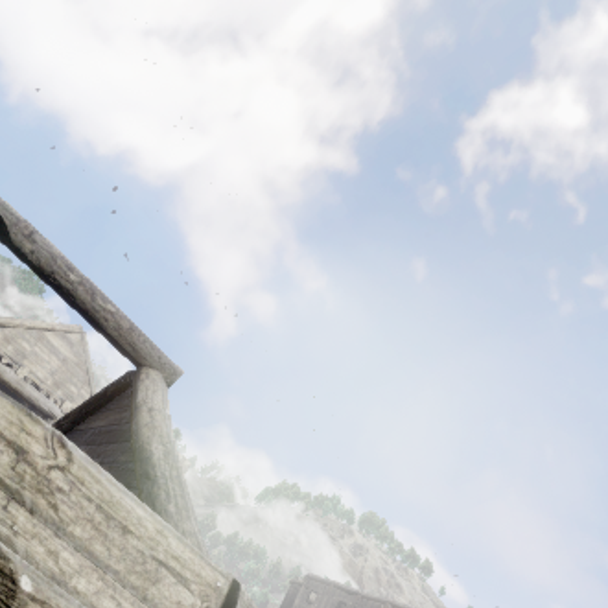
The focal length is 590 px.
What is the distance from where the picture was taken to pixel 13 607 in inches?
122

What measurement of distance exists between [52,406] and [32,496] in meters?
21.5

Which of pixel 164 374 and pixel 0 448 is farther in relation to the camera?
pixel 164 374

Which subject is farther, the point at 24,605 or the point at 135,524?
the point at 135,524

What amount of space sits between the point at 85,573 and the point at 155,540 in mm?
454

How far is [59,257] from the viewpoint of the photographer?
8.24 metres

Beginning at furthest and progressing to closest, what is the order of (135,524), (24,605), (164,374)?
1. (164,374)
2. (135,524)
3. (24,605)

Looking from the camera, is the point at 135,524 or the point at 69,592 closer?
the point at 69,592

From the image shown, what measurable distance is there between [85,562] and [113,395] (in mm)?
5601

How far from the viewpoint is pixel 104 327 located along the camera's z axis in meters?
8.43

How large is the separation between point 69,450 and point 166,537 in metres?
0.81

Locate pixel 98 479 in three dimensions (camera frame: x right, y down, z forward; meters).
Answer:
(-1.22, 1.02, 3.56)

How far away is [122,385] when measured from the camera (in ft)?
28.5

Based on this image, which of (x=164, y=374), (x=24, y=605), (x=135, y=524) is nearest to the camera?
(x=24, y=605)

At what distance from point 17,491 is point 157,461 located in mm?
2316

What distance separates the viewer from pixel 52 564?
127 inches

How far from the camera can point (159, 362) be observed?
28.6 ft

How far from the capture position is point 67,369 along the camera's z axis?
26.2m

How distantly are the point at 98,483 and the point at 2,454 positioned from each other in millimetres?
574

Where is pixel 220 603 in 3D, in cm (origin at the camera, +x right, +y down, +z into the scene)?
(-53, 182, 384)

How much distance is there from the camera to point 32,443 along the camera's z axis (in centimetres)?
338

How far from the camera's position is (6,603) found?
3072mm

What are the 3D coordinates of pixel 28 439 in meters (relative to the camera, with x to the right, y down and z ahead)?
(-1.56, 0.75, 3.36)
